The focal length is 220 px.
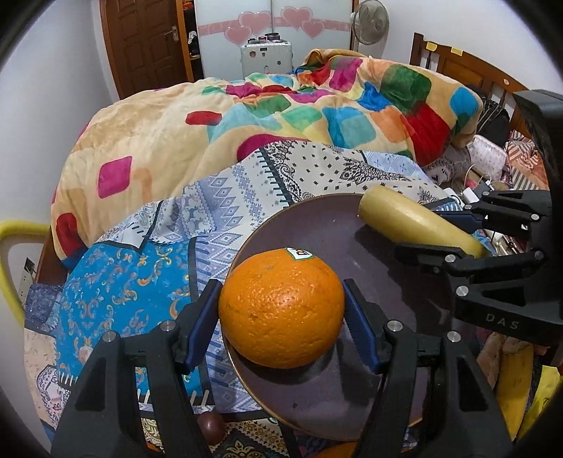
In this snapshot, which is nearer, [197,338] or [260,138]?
[197,338]

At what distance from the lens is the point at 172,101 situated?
1.762ft

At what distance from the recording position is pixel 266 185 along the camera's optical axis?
0.291 meters

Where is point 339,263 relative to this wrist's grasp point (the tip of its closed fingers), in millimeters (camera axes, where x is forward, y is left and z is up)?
(34, -45, 6)

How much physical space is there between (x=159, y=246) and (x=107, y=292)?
0.139m

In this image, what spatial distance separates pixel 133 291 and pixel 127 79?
2608mm

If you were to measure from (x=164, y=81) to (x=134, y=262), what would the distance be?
96.52 inches

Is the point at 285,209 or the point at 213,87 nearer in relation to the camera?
the point at 285,209

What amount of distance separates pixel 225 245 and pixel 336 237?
9.7cm

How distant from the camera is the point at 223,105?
50.8 cm

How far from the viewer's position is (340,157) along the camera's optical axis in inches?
11.98

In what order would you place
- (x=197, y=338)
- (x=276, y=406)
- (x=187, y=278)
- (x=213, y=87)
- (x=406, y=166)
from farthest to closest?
(x=213, y=87), (x=406, y=166), (x=187, y=278), (x=276, y=406), (x=197, y=338)

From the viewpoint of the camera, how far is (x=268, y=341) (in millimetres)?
79

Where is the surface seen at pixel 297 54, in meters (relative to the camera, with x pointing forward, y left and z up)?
(1.433, -0.130, 1.490)

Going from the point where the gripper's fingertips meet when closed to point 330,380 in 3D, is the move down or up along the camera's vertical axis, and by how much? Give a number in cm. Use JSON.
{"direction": "down", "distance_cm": 6.2}

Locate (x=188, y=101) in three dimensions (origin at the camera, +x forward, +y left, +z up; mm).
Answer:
(511, 275, 367)

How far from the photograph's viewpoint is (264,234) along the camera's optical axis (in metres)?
0.172

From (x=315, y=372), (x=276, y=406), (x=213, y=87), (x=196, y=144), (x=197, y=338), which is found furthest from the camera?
(x=213, y=87)

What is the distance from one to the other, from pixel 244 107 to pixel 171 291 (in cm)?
40.9

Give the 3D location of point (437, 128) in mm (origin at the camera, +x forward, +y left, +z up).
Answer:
(388, -380, 243)

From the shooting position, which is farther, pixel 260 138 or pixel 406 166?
pixel 406 166

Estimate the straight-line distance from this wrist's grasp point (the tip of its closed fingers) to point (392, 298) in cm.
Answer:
8.8

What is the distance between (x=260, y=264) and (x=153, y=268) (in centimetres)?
12.8

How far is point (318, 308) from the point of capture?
84 millimetres

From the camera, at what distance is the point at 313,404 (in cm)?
9.5

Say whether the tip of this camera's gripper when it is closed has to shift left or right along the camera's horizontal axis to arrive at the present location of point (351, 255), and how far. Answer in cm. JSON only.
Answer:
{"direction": "right", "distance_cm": 5.6}

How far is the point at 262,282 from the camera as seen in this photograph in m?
0.091
